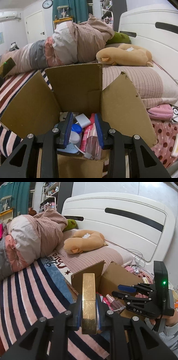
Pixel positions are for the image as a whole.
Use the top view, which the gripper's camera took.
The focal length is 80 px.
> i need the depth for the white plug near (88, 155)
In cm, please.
12.0
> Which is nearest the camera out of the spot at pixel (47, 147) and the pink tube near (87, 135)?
spot at pixel (47, 147)
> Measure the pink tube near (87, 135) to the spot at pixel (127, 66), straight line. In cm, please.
34.4
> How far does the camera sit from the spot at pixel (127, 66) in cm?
36.5
